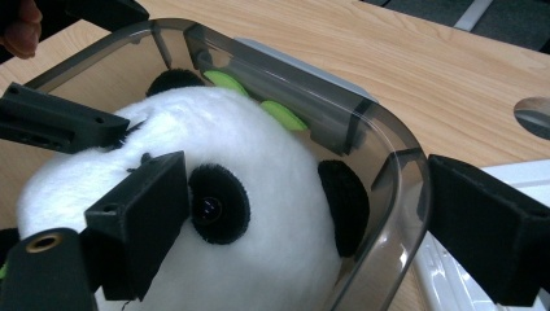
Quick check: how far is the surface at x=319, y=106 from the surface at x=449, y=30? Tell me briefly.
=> About 29.8 cm, straight-line.
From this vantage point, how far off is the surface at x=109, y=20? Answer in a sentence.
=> It's about 17.6 cm away.
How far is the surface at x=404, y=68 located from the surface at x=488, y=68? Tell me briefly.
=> Approximately 7.9 cm.
